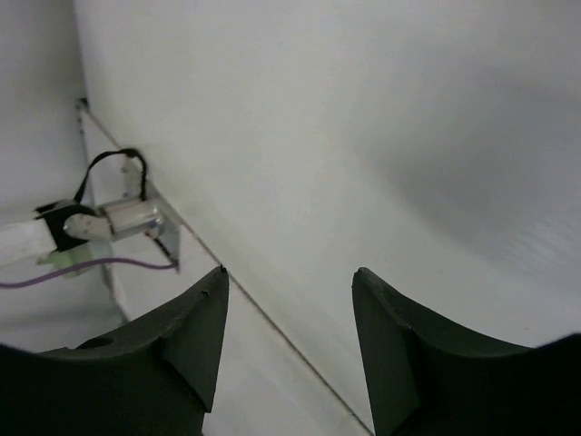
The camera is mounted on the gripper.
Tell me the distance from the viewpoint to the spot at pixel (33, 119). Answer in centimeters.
74.4
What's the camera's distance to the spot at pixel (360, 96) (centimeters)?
26.4
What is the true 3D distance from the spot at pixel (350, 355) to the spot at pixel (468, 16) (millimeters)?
311
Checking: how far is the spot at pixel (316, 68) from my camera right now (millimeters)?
284
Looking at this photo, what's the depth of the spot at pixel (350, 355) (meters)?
0.372
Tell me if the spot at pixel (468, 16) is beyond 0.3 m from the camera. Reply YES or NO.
NO
